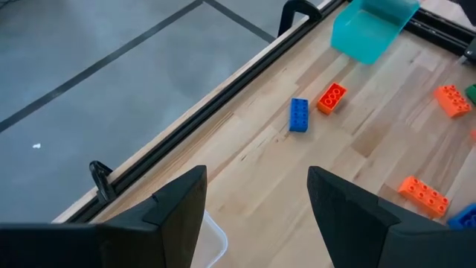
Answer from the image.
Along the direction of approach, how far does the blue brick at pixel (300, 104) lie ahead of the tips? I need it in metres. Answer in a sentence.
Along the tool axis, the blue brick at pixel (300, 104) sits beyond the tool tip by 0.361 metres.
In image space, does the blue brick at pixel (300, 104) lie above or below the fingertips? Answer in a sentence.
In the image, the blue brick at pixel (300, 104) is above the fingertips.
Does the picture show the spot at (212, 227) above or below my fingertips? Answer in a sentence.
In the picture, the spot at (212, 227) is below the fingertips.
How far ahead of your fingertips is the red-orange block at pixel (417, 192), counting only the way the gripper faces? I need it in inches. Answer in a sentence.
The remaining forward travel before the fingers are even with the red-orange block at pixel (417, 192) is 9.3 inches.
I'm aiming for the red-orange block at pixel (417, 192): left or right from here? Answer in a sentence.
The red-orange block at pixel (417, 192) lies to the gripper's right.
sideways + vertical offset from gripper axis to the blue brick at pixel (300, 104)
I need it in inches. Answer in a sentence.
It's 4.1 inches to the right and 1.8 inches down in the gripper's frame.
